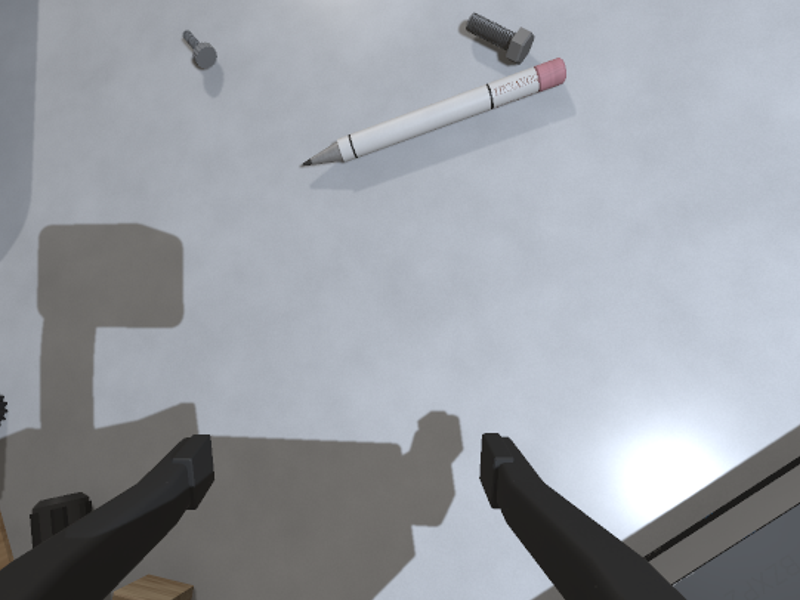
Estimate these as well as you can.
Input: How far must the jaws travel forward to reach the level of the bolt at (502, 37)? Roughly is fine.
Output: 9 centimetres
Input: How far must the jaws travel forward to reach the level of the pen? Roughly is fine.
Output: 8 centimetres
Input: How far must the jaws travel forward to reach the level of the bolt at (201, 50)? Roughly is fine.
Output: 12 centimetres
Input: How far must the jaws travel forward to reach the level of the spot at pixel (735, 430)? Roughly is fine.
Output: 2 centimetres
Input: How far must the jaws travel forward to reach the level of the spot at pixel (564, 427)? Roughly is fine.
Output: 3 centimetres
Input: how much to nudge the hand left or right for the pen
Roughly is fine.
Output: right: 4 centimetres
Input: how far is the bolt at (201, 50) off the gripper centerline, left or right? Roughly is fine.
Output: left: 8 centimetres
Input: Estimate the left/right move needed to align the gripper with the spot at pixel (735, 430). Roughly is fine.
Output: right: 15 centimetres
